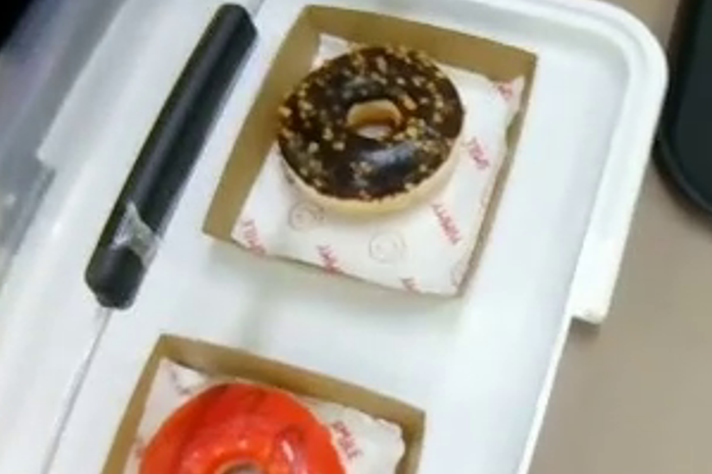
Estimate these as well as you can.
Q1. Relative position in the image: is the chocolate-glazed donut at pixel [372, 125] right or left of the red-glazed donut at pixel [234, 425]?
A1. Right

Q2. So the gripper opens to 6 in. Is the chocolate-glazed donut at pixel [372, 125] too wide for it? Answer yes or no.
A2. No

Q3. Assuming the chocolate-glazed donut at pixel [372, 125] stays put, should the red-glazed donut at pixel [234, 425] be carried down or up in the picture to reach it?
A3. Up

